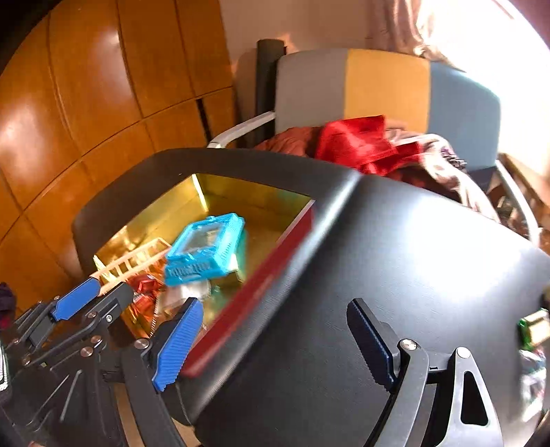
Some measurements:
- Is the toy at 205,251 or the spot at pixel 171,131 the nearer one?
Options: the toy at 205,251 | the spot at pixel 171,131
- the toy at 205,251
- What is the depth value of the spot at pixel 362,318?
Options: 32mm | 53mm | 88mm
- 88mm
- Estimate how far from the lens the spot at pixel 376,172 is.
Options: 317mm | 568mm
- 568mm
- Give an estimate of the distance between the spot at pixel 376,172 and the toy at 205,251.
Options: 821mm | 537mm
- 537mm
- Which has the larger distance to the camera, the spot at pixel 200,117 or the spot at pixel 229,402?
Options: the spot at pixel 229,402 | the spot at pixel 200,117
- the spot at pixel 200,117
